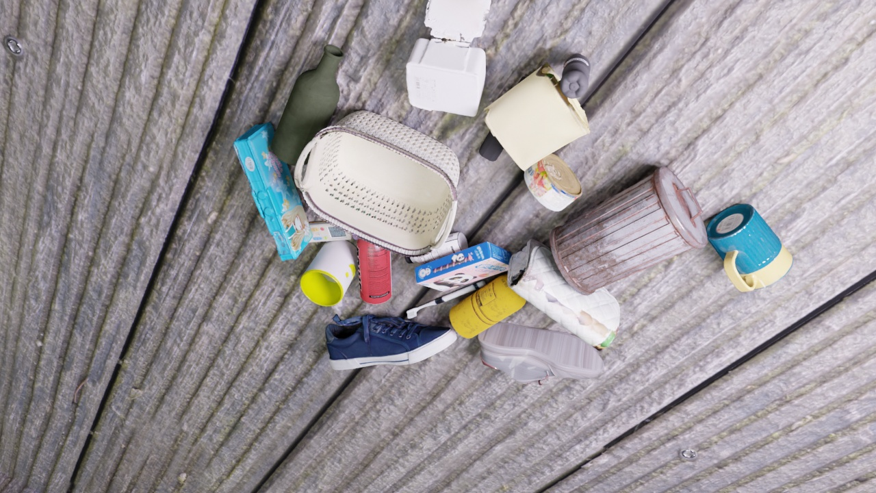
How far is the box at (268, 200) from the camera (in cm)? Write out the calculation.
Edges: (251, 128), (299, 255)
Physical span across the view ~ 23.5 cm
Apparent span = sqrt((299 - 251)**2 + (255 - 128)**2) = 136 px
Focal length ~ 630 px
Depth = focal length * physical span / apparent span = 630 * 23.5 / 136 = 108.9 cm
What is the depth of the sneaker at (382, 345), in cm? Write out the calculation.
Edges: (325, 341), (457, 337)
Physical span across the view ~ 26.0 cm
Apparent span = sqrt((457 - 325)**2 + (341 - 337)**2) = 132 px
Depth = focal length * physical span / apparent span = 630 * 26.0 / 132 = 124.1 cm
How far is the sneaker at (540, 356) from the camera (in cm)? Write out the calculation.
Edges: (479, 346), (603, 367)
Physical span across the view ~ 23.6 cm
Apparent span = sqrt((603 - 479)**2 + (367 - 346)**2) = 126 px
Depth = focal length * physical span / apparent span = 630 * 23.6 / 126 = 118.0 cm
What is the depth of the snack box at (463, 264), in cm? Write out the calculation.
Edges: (417, 284), (509, 251)
Physical span across the view ~ 17.1 cm
Apparent span = sqrt((509 - 417)**2 + (284 - 251)**2) = 98 px
Depth = focal length * physical span / apparent span = 630 * 17.1 / 98 = 109.9 cm
